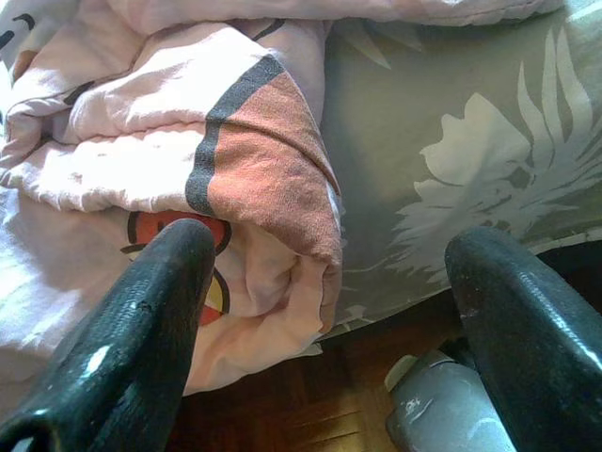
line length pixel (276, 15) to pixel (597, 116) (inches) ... 7.0
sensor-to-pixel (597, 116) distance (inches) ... 7.9
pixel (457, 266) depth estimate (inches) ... 3.7
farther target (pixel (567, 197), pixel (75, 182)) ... pixel (567, 197)
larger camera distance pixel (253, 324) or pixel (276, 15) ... pixel (253, 324)
